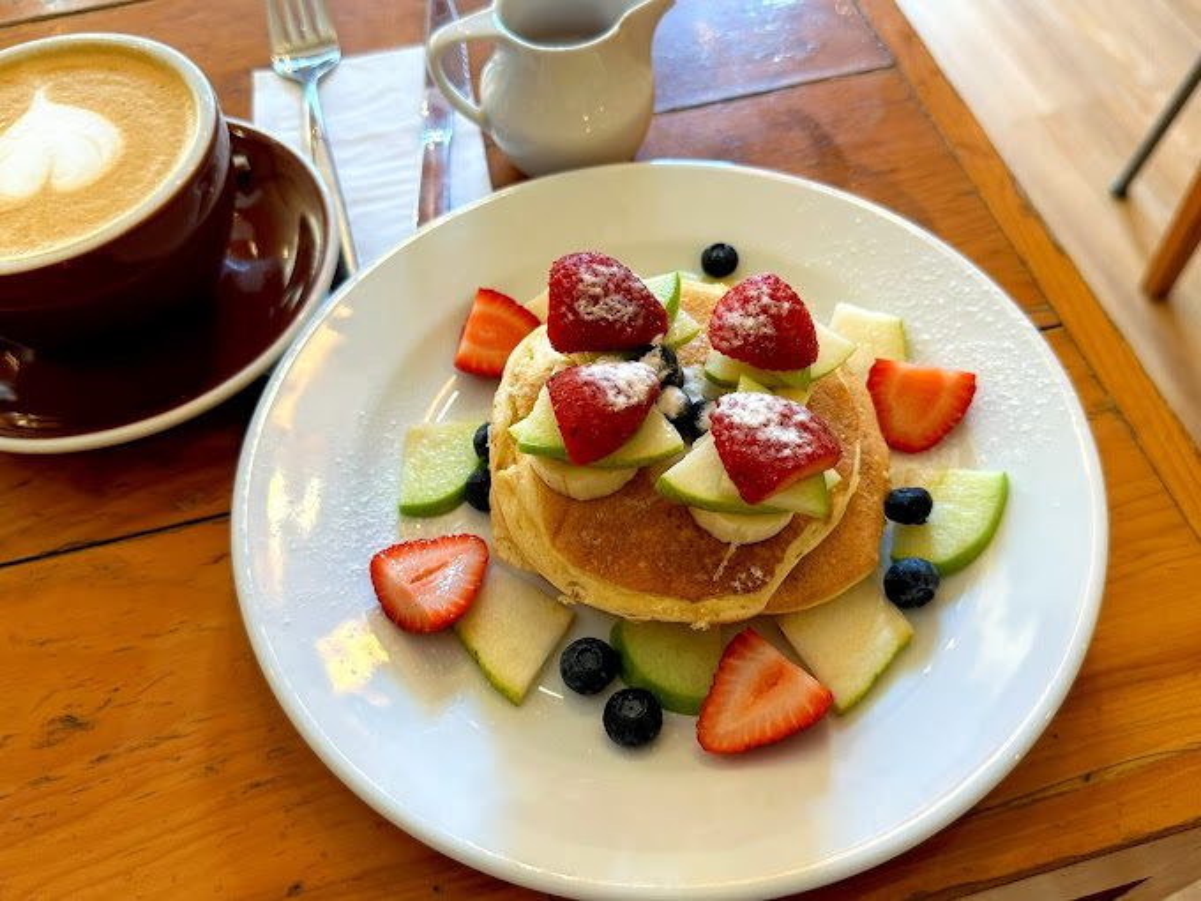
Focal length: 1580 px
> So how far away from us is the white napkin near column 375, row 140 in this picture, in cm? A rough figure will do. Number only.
63
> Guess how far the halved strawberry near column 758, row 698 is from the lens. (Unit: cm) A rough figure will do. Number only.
46
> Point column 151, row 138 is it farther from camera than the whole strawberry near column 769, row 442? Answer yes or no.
Yes.
